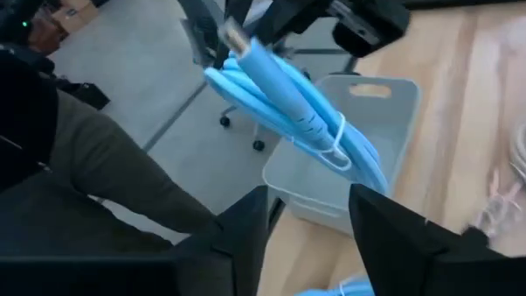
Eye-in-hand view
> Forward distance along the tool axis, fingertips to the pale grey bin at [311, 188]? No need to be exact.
10 inches
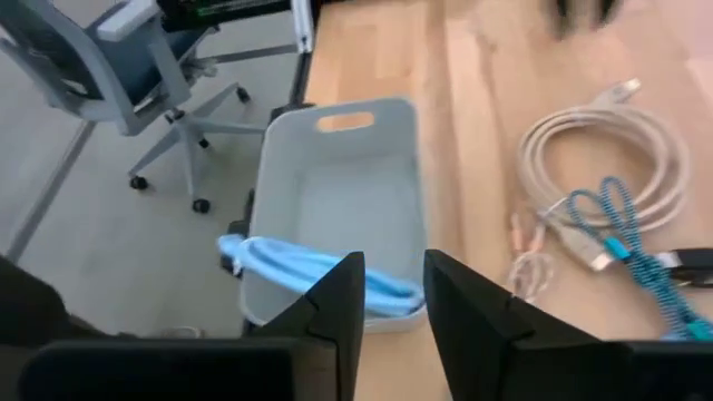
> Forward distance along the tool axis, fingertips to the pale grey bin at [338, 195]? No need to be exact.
10 inches
